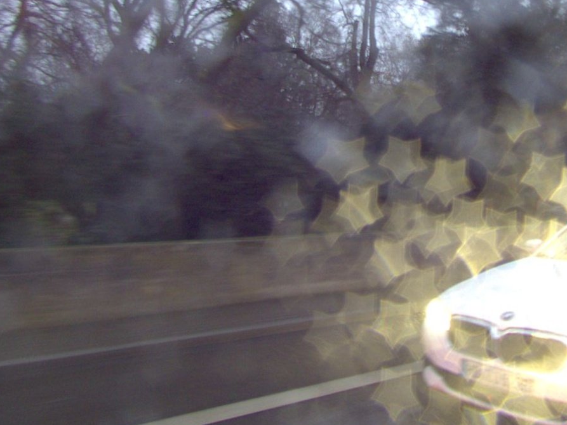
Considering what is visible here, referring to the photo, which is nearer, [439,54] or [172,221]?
[172,221]

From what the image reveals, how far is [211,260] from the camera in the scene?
7504mm

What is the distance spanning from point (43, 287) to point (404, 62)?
8.38 m

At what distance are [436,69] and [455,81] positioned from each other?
42 centimetres

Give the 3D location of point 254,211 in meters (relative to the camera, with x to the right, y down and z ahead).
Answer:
(-0.40, -0.02, 9.31)

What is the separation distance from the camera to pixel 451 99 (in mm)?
11532

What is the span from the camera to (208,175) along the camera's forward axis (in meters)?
9.10

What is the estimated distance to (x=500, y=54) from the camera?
1327 cm

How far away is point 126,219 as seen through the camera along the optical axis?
9.45 meters

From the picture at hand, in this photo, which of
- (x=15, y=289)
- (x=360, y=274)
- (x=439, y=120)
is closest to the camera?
(x=15, y=289)

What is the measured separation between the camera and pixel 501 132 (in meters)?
12.2

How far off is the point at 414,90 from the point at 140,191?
5295mm

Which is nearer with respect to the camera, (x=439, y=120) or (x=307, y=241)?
(x=307, y=241)

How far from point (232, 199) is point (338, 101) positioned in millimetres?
13674

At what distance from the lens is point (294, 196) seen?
9604 millimetres

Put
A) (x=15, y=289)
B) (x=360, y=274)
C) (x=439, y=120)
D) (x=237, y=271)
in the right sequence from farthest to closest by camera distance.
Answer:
1. (x=439, y=120)
2. (x=360, y=274)
3. (x=237, y=271)
4. (x=15, y=289)

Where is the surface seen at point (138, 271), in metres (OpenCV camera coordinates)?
(-1.53, 0.61, 7.01)

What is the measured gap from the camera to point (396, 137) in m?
12.4

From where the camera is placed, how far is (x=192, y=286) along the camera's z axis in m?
7.40

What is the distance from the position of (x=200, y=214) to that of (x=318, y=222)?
1.90 m

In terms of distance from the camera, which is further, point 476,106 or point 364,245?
point 476,106

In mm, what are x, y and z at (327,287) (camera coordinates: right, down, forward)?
(608, 971, 8504)

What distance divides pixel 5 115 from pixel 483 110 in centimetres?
853
